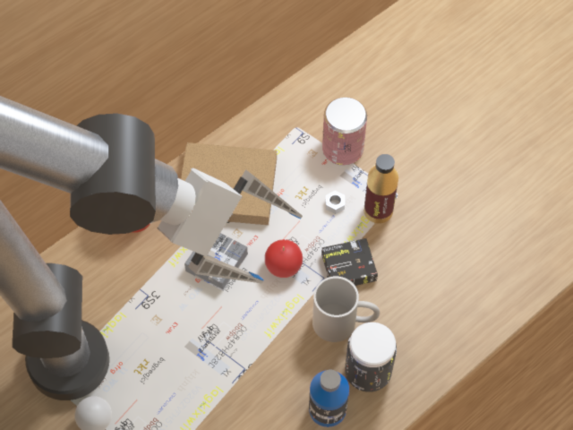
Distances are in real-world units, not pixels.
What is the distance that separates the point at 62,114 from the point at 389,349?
919 millimetres

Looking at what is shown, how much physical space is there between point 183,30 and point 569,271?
0.958 meters

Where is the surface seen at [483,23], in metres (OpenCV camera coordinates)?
(0.374, -0.364, 2.199)

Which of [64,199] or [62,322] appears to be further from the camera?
[64,199]

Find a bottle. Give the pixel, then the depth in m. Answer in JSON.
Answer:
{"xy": [380, 190], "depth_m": 1.886}

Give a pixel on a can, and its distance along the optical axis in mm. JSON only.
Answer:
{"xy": [344, 131], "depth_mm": 1945}

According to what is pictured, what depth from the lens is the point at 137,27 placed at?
227.9 centimetres

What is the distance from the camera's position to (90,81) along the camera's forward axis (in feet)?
7.537

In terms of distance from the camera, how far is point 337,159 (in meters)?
2.019

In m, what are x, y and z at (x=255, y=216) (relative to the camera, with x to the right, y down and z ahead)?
(-0.052, 0.002, 1.955)

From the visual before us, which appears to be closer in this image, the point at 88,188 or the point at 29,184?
the point at 88,188

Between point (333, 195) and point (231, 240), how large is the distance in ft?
0.651

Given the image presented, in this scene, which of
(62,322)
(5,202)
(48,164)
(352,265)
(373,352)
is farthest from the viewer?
(5,202)

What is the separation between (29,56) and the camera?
211.3 cm

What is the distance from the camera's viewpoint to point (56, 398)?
5.940 feet

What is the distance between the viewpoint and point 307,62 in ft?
9.430

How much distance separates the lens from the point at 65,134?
128.7 cm

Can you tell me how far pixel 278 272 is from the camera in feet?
6.208

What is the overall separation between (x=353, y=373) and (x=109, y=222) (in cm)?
58.4
